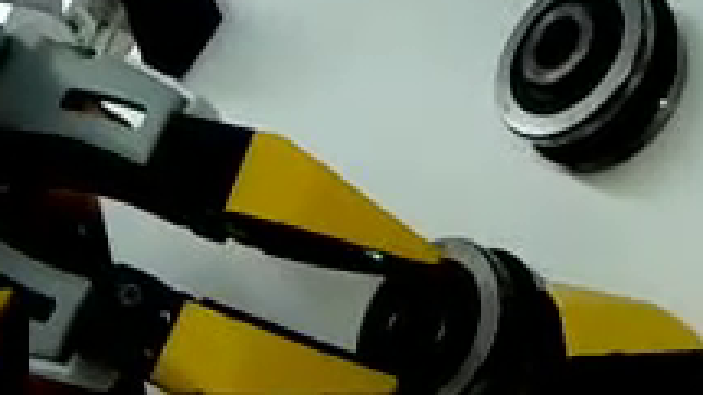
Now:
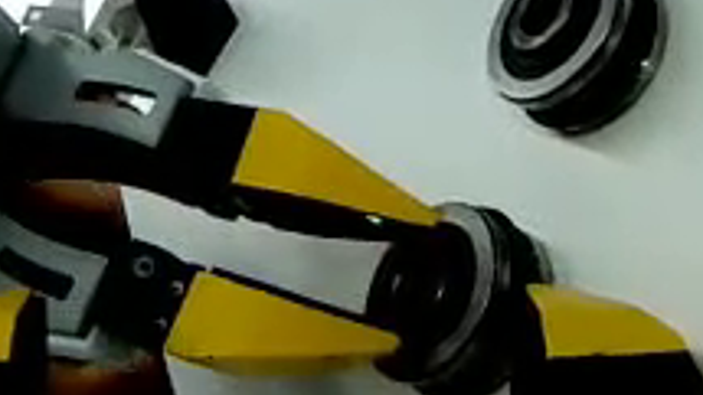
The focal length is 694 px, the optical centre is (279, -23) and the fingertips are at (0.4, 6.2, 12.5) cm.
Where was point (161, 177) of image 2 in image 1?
[148, 194]
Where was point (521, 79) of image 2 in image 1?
[533, 114]
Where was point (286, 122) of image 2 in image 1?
[283, 147]
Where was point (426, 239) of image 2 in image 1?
[427, 276]
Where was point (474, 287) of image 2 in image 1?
[478, 330]
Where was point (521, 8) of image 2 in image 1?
[535, 37]
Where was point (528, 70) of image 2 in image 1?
[541, 104]
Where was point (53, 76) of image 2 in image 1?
[38, 83]
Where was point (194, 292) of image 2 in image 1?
[182, 322]
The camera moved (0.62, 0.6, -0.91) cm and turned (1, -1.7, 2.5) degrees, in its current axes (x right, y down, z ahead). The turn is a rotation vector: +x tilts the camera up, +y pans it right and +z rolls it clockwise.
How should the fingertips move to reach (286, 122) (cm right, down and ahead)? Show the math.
Match in image 1: (283, 147)
Lens distortion: small
Corrected for the turn = (283, 147) rotated by (-1, 1.7, -2.5) degrees = (311, 159)
Disparity in y = 159 − 122 = 37 px
Pixels from centre = 159 − (-23) = 182 px
Depth = (focal length × move down − pixels from centre × move ahead) ÷ disparity = (694 × 0.6 − 182 × (-0.91)) ÷ 37 = (416.4 − (-165.62)) ÷ 37 = 582.02 ÷ 37 = 15.7 cm
Right of the camera = (x − centre x) × depth ÷ focal length = (286 − 279) × 15.7 ÷ 694 = 0.2 cm
Down from the camera = (y − centre y) × depth ÷ focal length = (122 − (-23)) × 15.7 ÷ 694 = 3.3 cm
From the fingertips = (right, down, depth) − fingertips = (0.2, 3.3, 15.7) − (0.4, 6.2, 12.5) = (-0.2, -2.9, 3.2) cm
Would the fingertips close on that exact spot? no
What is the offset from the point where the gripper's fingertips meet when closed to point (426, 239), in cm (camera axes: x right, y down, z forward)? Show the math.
Match in image 1: (427, 276)
Lens distortion: too large to triangulate
Depth ≈ 13.6 cm
Right of the camera ≈ 3.1 cm
Down from the camera ≈ 5.5 cm
From the fingertips = (right, down, depth) − fingertips = (3.1, 5.5, 13.6) − (0.4, 6.2, 12.5) = (2.7, -0.7, 1.1) cm
Would the fingertips close on that exact spot? maybe
